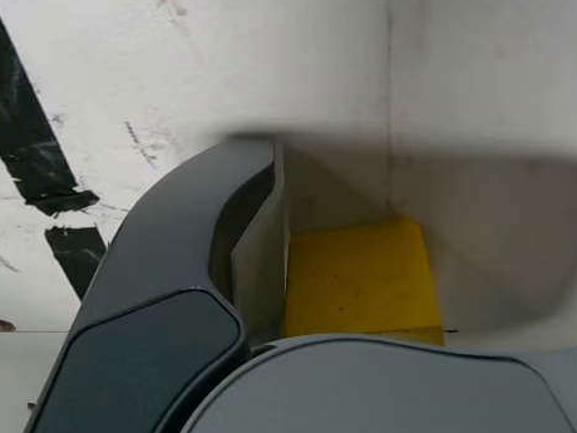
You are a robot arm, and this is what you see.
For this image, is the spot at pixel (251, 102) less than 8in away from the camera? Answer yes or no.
yes
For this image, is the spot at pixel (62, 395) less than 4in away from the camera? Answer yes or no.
yes
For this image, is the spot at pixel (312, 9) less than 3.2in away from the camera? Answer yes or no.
no
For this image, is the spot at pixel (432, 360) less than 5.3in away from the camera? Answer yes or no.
yes
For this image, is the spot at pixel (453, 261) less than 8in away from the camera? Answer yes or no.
yes
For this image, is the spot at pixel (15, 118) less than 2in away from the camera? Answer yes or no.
no
